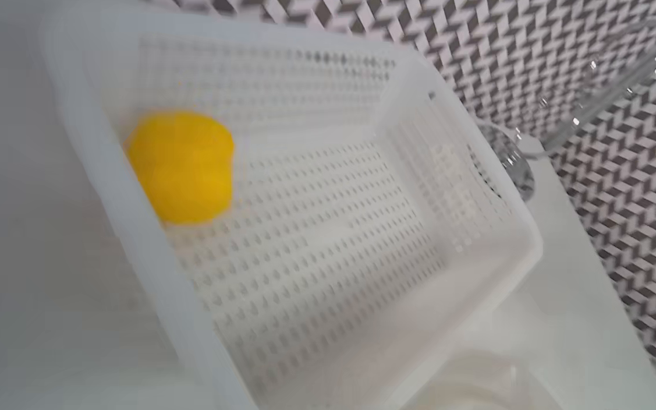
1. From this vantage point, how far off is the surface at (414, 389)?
9.1 inches
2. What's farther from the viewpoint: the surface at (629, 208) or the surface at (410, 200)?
the surface at (629, 208)
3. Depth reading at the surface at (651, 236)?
25.0 inches
